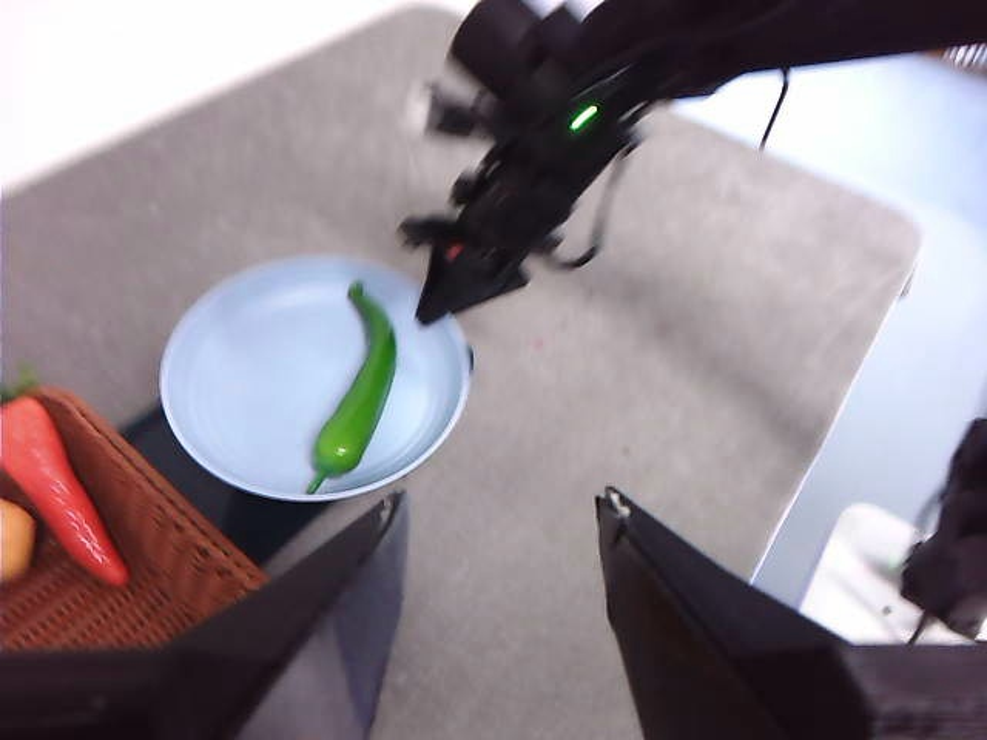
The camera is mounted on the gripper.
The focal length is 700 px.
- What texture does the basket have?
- The basket has a woven, wicker-like texture.
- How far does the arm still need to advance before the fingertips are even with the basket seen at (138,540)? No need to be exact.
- 28 centimetres
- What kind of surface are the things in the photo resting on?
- They are resting on a plain greyish surface with rounded corners.
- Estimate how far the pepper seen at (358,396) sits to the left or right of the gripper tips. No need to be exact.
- left: 12 centimetres
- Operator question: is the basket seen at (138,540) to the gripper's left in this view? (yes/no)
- yes
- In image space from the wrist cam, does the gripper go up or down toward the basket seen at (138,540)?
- down
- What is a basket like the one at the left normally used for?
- Holding or carrying things
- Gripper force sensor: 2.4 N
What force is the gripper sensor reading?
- The gripper force sensor reads 2.4 N.
